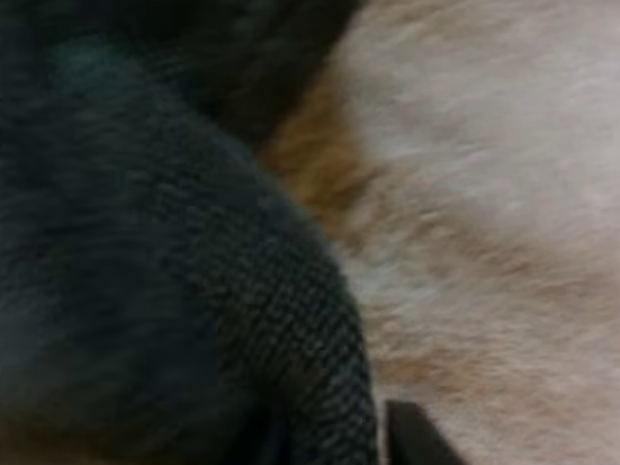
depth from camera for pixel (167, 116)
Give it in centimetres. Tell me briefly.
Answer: Pixel (167, 116) sits about 14.1 centimetres away.
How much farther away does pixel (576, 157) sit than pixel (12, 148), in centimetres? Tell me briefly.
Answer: Just about 6.7 centimetres.
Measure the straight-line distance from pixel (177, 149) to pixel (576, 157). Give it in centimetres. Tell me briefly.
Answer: Just about 12.9 centimetres.
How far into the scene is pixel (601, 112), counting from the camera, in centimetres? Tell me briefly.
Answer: I'd estimate 20.6 centimetres.
